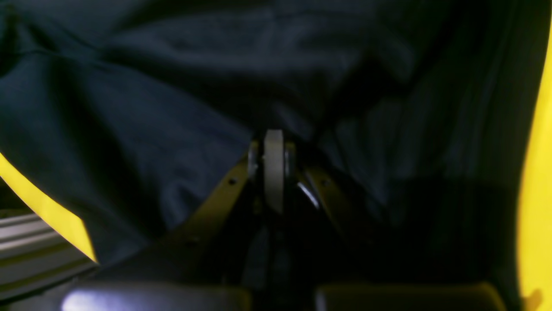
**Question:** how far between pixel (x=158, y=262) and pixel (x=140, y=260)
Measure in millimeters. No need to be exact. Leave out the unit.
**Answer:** 4

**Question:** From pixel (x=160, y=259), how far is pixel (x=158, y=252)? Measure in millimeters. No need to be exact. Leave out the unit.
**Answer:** 3

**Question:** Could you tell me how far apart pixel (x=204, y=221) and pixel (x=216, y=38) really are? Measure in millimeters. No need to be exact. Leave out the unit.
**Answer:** 120

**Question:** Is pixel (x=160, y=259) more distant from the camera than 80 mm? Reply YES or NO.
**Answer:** NO

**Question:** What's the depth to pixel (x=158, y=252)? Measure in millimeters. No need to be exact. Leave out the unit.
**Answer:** 54

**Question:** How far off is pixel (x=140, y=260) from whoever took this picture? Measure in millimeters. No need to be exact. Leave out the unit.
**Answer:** 51

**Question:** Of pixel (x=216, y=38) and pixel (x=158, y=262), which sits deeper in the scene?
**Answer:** pixel (x=216, y=38)

